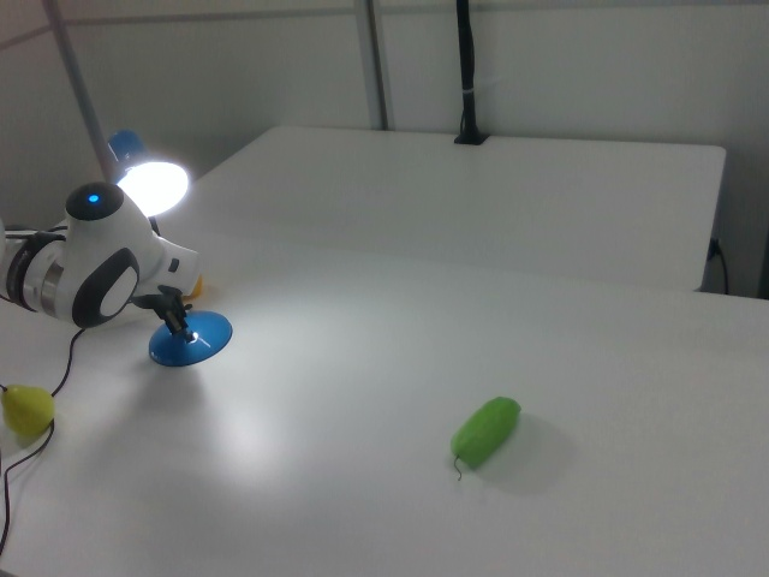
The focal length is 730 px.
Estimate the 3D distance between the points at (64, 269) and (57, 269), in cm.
1.0
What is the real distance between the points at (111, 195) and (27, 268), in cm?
13.6
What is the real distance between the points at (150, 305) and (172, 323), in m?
0.060
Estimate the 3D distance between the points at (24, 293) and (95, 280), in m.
0.094
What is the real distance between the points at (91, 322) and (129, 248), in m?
0.105
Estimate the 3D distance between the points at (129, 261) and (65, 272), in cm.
7.7
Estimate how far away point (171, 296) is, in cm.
109.0
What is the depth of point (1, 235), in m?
0.713
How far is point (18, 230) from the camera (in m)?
0.938
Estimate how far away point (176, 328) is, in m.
1.116
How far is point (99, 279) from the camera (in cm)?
89.7
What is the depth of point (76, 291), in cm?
88.4
